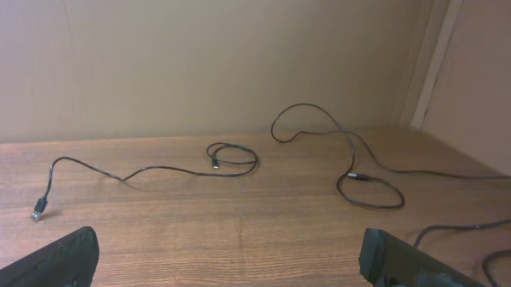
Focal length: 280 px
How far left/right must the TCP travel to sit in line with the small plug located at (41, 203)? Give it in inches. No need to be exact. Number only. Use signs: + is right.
-11
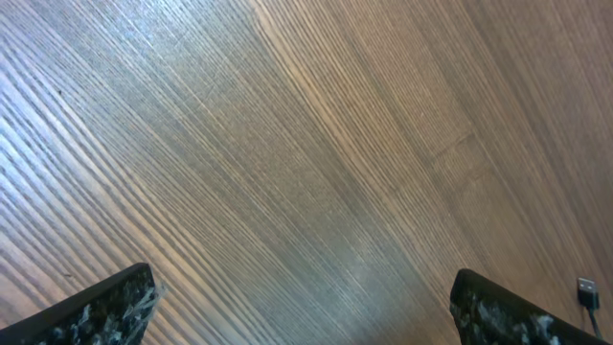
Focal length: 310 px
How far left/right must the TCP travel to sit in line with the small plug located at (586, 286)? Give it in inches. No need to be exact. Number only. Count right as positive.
11
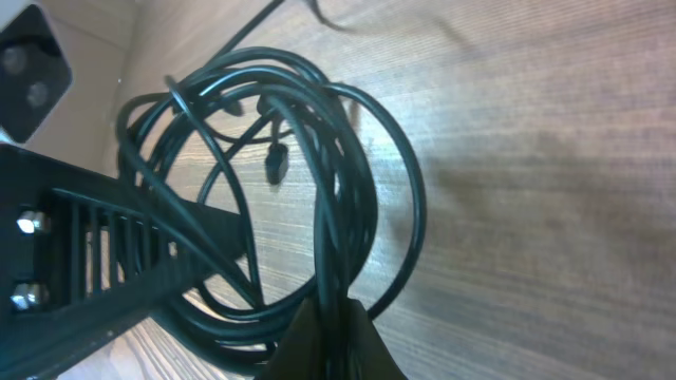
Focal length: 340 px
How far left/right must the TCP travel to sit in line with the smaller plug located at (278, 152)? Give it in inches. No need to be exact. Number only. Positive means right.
-2
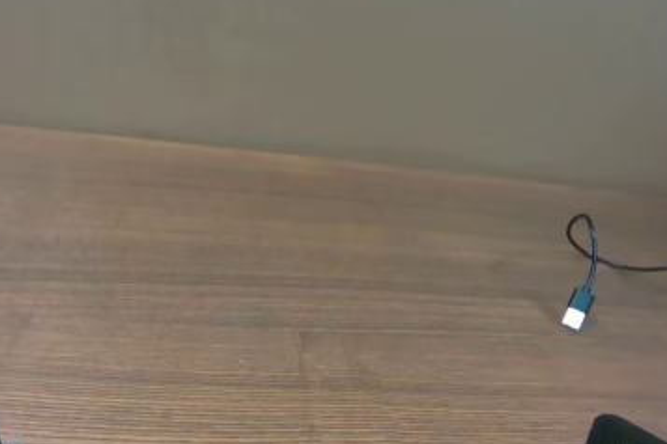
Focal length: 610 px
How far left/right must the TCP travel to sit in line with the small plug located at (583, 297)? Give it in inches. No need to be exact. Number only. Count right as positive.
8
